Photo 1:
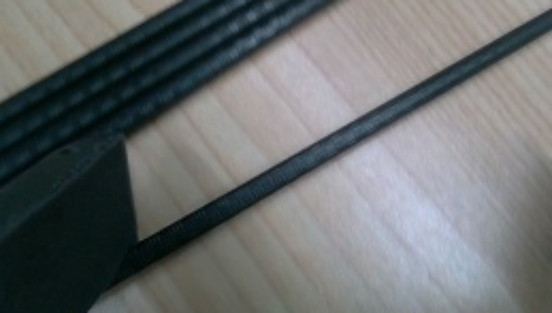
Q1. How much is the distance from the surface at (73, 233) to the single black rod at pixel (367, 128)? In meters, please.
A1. About 0.061 metres apart.

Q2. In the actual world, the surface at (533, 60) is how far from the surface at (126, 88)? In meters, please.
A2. Approximately 0.094 metres.

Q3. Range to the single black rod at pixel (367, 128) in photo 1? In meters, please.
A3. Roughly 0.101 metres.

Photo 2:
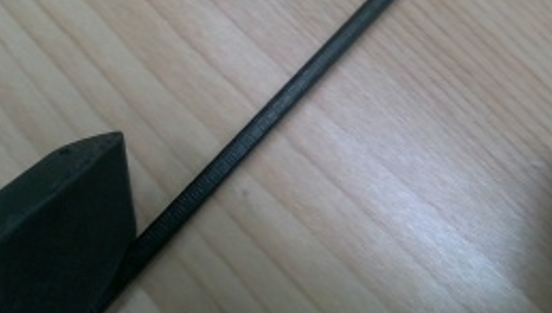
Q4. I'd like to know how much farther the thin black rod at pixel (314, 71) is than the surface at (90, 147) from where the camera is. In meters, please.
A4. The thin black rod at pixel (314, 71) is 0.026 metres farther back.

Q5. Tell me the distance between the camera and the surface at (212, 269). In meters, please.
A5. Roughly 0.096 metres from the viewpoint.

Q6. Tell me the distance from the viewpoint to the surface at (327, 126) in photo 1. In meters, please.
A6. It's 0.102 metres away.

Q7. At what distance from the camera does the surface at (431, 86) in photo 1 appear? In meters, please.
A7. Depth: 0.103 metres.

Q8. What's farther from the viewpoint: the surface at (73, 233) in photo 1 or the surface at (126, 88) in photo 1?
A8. Farther: the surface at (126, 88) in photo 1

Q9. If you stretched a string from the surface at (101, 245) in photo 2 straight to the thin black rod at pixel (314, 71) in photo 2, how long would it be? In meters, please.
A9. It comes to 0.056 metres.

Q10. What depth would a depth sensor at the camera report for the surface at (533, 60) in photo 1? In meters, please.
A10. 0.104 metres, roughly.

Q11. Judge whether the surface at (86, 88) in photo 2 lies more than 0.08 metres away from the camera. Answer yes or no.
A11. Yes

